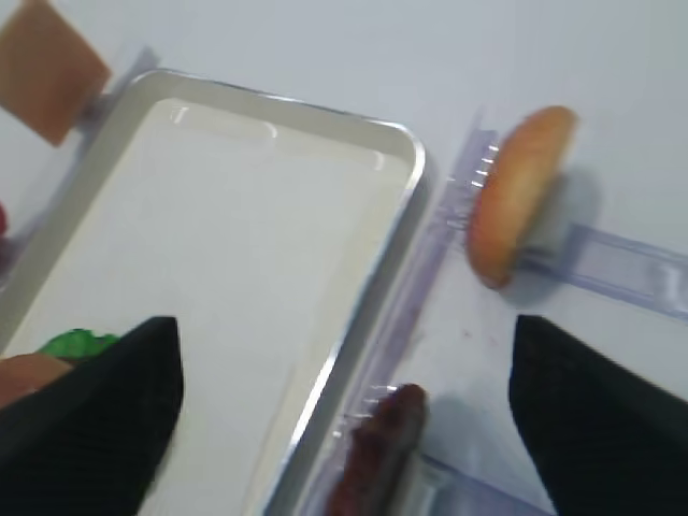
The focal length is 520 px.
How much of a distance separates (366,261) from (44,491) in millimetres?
269

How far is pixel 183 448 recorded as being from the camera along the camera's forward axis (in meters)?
0.322

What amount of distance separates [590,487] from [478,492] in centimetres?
20.5

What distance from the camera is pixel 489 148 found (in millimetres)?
335

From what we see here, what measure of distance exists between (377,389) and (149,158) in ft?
0.826

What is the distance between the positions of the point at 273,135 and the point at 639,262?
250 millimetres

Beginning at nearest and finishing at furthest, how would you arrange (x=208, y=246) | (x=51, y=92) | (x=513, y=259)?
(x=513, y=259), (x=208, y=246), (x=51, y=92)

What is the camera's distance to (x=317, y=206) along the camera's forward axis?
1.165ft

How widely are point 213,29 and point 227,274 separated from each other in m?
0.221

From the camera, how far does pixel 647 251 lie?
0.937ft

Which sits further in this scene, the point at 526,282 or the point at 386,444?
the point at 526,282

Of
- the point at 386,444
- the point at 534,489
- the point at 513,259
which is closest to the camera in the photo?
the point at 386,444

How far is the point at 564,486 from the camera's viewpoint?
3.83 inches

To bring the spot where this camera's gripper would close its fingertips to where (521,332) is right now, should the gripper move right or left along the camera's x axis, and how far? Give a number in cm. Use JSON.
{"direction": "right", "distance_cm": 3.8}

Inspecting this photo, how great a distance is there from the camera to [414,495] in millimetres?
241

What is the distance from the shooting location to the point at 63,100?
1.381ft

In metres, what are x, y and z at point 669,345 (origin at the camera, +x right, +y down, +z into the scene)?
(0.163, 0.053, 0.268)

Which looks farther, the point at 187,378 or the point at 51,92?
the point at 51,92

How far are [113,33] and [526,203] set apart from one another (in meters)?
0.419

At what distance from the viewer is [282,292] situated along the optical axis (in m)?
0.340

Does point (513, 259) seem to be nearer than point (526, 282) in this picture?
Yes

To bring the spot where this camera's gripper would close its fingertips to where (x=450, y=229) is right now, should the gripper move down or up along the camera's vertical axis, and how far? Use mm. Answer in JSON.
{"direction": "up", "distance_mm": 33}

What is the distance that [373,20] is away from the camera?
0.397 m

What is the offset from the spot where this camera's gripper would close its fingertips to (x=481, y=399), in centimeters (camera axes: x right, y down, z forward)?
(7.3, 6.0, 16.3)

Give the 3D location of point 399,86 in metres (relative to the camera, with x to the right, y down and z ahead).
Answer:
(0.037, -0.110, 0.372)

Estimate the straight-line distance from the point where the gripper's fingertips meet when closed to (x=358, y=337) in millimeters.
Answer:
197

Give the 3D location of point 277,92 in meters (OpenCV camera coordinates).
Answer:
(-0.053, -0.113, 0.400)
